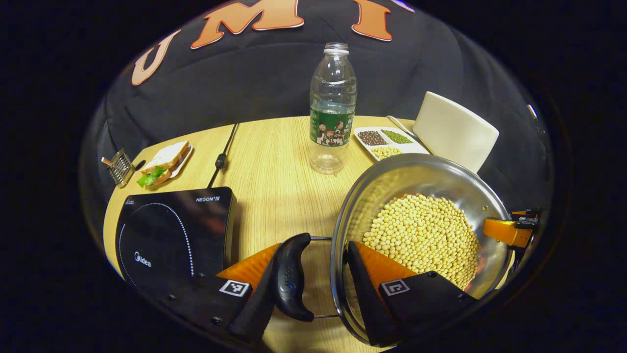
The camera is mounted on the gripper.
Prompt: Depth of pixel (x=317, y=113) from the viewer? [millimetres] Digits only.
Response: 183

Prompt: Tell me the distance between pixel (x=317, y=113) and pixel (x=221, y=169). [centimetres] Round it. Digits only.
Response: 21

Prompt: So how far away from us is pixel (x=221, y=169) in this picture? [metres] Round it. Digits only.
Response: 0.27

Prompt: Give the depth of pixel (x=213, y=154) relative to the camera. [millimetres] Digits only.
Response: 305

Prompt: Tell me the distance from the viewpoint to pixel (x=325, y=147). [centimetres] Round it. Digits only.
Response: 22

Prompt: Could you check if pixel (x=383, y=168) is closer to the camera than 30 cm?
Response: yes

